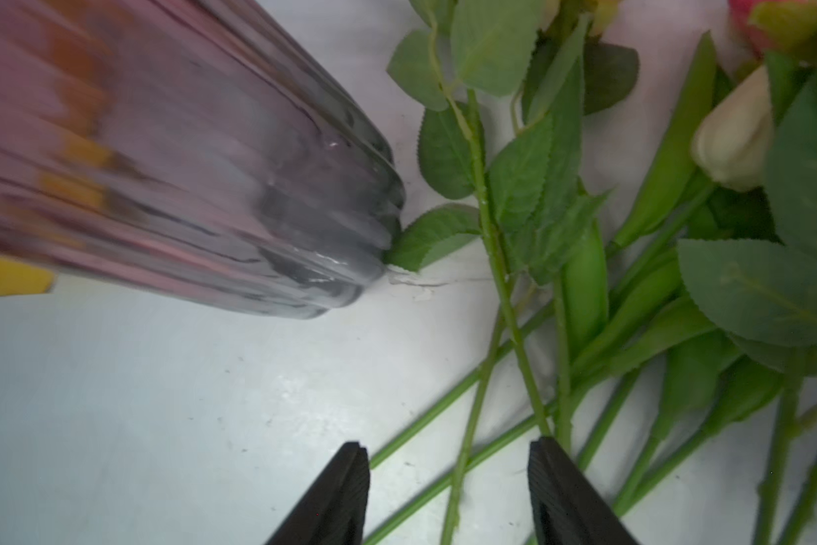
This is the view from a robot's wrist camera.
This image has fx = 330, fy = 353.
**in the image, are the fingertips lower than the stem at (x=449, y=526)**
No.

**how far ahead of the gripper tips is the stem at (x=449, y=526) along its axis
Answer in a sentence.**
The approach depth from the fingertips to the stem at (x=449, y=526) is about 30 mm.

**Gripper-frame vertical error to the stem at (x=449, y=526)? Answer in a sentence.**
The TCP, moving up or down in gripper coordinates to center on the stem at (x=449, y=526), needs to go 91 mm down.

